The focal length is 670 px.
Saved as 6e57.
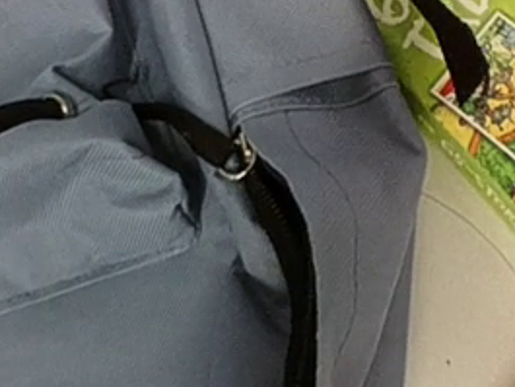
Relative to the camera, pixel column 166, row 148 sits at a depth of 203 millimetres.
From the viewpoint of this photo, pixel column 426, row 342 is 210 millimetres away.
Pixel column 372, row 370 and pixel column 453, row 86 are 91 millimetres apart.
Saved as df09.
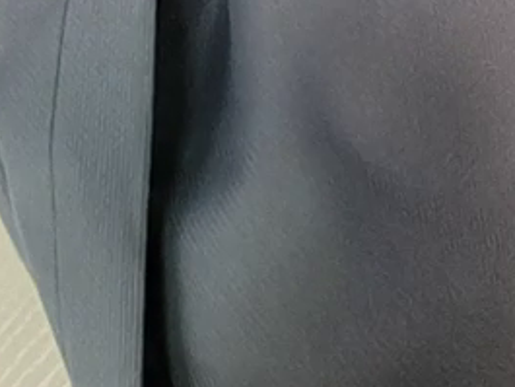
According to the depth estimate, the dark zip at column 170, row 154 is 173 millimetres from the camera.
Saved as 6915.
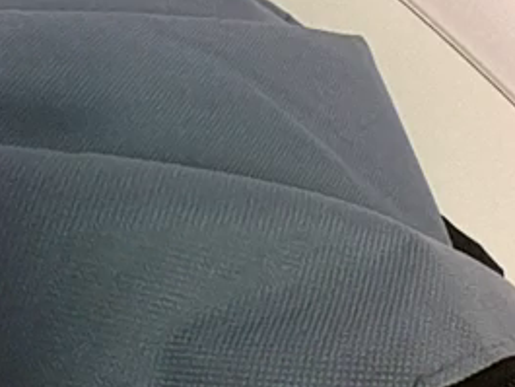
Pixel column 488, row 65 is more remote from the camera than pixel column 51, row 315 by 465 millimetres.
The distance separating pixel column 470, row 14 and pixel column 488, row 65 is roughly 54 millimetres.
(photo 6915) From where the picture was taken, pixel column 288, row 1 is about 449 millimetres away.
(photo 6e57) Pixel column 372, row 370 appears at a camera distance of 192 millimetres.
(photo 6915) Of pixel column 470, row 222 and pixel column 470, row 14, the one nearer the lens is pixel column 470, row 222.
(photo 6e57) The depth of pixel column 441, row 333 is 210 millimetres.
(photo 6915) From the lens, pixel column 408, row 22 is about 524 millimetres away.
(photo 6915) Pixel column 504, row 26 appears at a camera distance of 568 millimetres.
